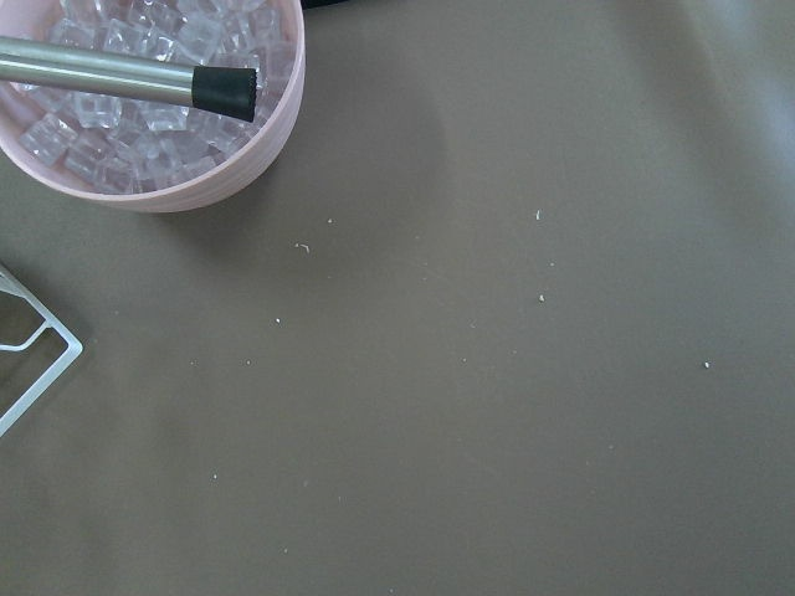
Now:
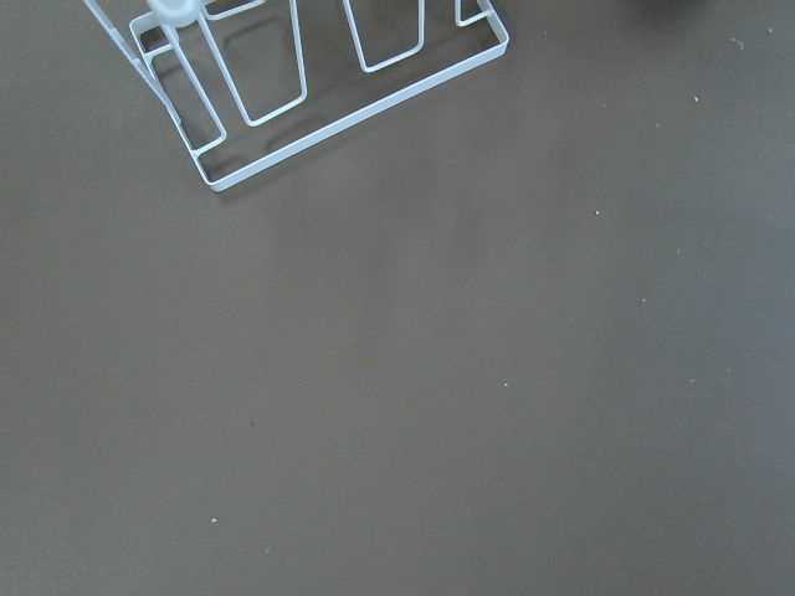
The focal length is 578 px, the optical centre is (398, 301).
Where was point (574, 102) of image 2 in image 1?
[162, 371]
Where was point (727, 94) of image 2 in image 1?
[307, 302]
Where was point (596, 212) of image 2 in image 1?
[214, 477]
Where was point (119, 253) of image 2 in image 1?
out of view
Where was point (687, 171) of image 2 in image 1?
[290, 397]
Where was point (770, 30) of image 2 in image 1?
[330, 219]
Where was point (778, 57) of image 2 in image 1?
[345, 244]
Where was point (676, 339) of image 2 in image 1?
[328, 578]
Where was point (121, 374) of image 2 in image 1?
out of view
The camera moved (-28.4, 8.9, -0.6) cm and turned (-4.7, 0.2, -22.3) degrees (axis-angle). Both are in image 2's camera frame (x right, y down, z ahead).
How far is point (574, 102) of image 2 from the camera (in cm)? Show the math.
In image 1: (162, 371)
Lens distortion: small
With the camera's turn undone = (162, 371) rotated by (4.7, -0.2, 22.3) degrees = (160, 229)
Disparity in x = 160 - 574 = -414 px
Pixels from centre = 160 - 398 = -238 px
Depth = (focal length * move right - pixels from centre * move ahead) / disparity = (578 * (-28.4) - (-238) * (-0.6)) / (-414) = (-16415.2 - 142.8) / (-414) = -16558 / (-414) = 40.0 cm
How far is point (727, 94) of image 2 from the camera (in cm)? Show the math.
In image 1: (307, 302)
Lens distortion: small
With the camera's turn undone = (307, 302) rotated by (4.7, -0.2, 22.3) degrees = (320, 220)
Disparity in x = 320 - 727 = -407 px
Pixels from centre = 320 - 398 = -78 px
Depth = (focal length * move right - pixels from centre * move ahead) / disparity = (578 * (-28.4) - (-78) * (-0.6)) / (-407) = (-16415.2 - 46.8) / (-407) = -16462 / (-407) = 40.4 cm
